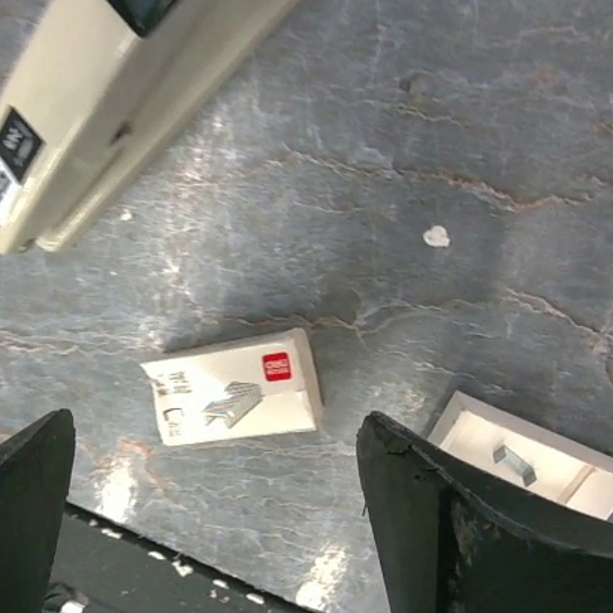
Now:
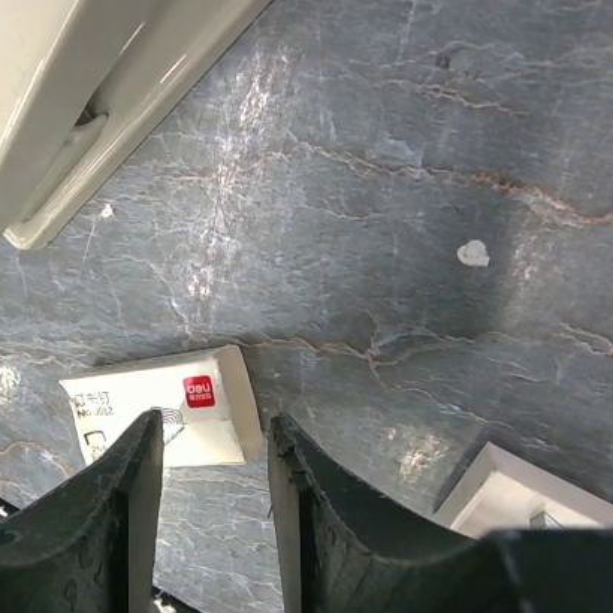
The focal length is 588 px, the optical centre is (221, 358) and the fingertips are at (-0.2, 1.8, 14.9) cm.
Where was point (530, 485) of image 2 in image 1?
[492, 423]
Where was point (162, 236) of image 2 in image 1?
[176, 235]
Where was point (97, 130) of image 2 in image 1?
[122, 147]
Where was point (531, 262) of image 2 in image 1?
[482, 241]
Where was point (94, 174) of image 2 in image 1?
[119, 183]
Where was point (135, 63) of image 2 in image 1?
[157, 90]
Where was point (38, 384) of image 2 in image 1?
[62, 373]
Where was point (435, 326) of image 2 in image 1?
[409, 298]
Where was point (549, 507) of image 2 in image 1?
[508, 441]
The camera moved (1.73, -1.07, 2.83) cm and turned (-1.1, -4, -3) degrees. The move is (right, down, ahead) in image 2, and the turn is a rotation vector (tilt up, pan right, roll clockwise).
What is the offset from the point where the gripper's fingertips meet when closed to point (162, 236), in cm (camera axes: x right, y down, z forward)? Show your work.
Match in image 1: (176, 235)
Lens distortion: small
With the camera's turn undone = (176, 235) rotated by (1.1, 4, 3) degrees = (224, 222)
Shift in x = 224 − 162 = 62 px
Pixels from centre = 224 − 221 = 3 px
Depth = (focal length × move right − pixels from centre × move ahead) ÷ shift = (588 × 1.73 − 3 × 2.83) ÷ 62 = (1017.24 − 8.49) ÷ 62 = 1008.75 ÷ 62 = 16.3 cm
Right of the camera = (x − centre x) × depth ÷ focal length = (162 − 221) × 16.3 ÷ 588 = -1.6 cm
Down from the camera = (y − centre y) × depth ÷ focal length = (236 − 358) × 16.3 ÷ 588 = -3.4 cm
From the fingertips = (right, down, depth) − fingertips = (-1.6, -3.4, 16.3) − (-0.2, 1.8, 14.9) = (-1.4, -5.2, 1.4) cm
Would closing now pinch that exact spot? no
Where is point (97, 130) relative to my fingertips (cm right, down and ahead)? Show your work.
Match in image 1: (122, 147)
Lens distortion: small
With the camera's turn undone = (122, 147) rotated by (1.1, 4, 3) degrees = (175, 132)
Shift in x = 175 − 97 = 78 px
Pixels from centre = 175 − 221 = -46 px
Depth = (focal length × move right − pixels from centre × move ahead) ÷ shift = (588 × 1.73 − (-46) × 2.83) ÷ 78 = (1017.24 − (-130.18)) ÷ 78 = 1147.42 ÷ 78 = 14.7 cm
Right of the camera = (x − centre x) × depth ÷ focal length = (97 − 221) × 14.7 ÷ 588 = -3.1 cm
Down from the camera = (y − centre y) × depth ÷ focal length = (130 − 358) × 14.7 ÷ 588 = -5.7 cm
From the fingertips = (right, down, depth) − fingertips = (-3.1, -5.7, 14.7) − (-0.2, 1.8, 14.9) = (-2.9, -7.5, -0.2) cm
Would closing now pinch that exact spot? no
